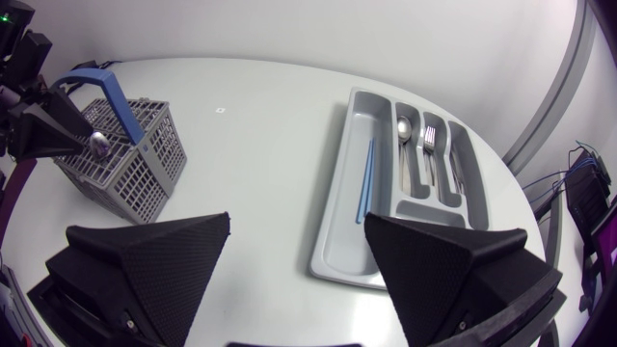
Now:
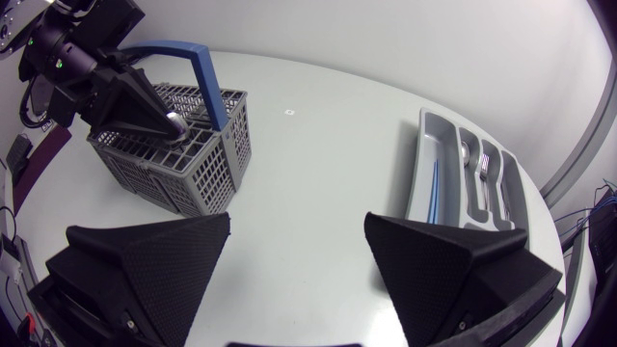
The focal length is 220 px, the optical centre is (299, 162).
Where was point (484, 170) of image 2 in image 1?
[430, 143]
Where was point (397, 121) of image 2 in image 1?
[330, 104]
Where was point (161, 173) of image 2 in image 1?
[93, 186]
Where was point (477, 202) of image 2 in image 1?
[419, 178]
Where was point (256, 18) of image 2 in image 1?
[191, 21]
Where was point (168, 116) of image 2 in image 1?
[93, 138]
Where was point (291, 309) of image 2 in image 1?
[225, 300]
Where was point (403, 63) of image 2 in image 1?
[337, 45]
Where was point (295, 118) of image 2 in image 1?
[224, 115]
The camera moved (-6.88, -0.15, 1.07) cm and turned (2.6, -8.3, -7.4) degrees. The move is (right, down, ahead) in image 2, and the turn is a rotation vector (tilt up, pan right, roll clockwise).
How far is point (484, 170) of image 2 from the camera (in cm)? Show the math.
In image 1: (430, 143)
Lens distortion: too large to triangulate
Depth: about 34.9 cm
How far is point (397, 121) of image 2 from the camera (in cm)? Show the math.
In image 1: (330, 104)
Lens distortion: too large to triangulate
Depth: about 45.0 cm
